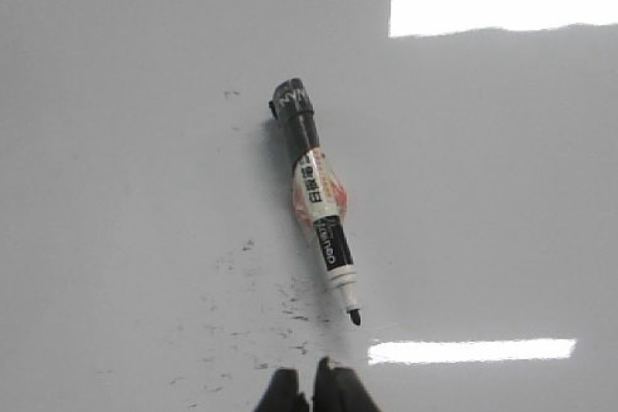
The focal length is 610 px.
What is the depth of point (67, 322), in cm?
34.0
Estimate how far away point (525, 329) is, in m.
0.334
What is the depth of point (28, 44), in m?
0.371
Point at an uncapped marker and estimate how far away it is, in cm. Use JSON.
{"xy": [317, 200], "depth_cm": 32.3}
